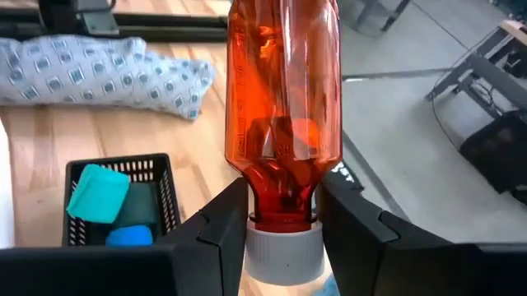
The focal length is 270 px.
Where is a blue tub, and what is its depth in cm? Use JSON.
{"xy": [128, 235], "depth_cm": 28.7}
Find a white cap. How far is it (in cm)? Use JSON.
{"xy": [282, 252], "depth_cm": 8.9}
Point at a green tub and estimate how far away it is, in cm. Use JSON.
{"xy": [97, 191], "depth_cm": 27.1}
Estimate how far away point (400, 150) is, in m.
2.131
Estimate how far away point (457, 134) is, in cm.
255.4
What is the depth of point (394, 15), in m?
3.342
